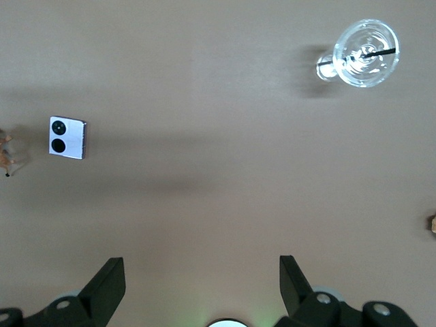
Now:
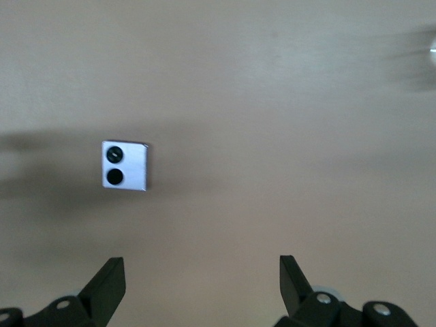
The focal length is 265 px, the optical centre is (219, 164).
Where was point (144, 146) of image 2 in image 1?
[82, 123]
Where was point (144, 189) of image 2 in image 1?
[80, 157]
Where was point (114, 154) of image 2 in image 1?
[58, 127]
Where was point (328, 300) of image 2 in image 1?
on the gripper
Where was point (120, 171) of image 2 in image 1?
[62, 141]
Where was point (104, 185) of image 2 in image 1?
[50, 152]
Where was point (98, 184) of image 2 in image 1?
[45, 150]
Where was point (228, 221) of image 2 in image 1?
[149, 192]
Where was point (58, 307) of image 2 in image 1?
on the gripper
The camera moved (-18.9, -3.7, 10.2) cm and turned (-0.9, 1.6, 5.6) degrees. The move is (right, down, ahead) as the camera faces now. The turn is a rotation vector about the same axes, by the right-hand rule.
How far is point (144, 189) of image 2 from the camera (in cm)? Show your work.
Same point in image 1: (80, 157)
Lens distortion: small
Corrected for the turn = (80, 157) rotated by (0.9, -1.6, -5.6) degrees = (70, 167)
Disparity in x = 70 - 144 = -74 px
Pixels from centre = 70 - 219 = -149 px
Depth = (focal length × move right - pixels from centre × move ahead) / disparity = (265 × (-18.9) - (-149) × 10.2) / (-74) = (-5008.5 - (-1519.8)) / (-74) = -3488.7 / (-74) = 47.1 cm
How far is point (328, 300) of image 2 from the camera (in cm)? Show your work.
Same point in image 1: it moves with the camera, so can't triangulate
Estimated depth ≈ 10.1 cm
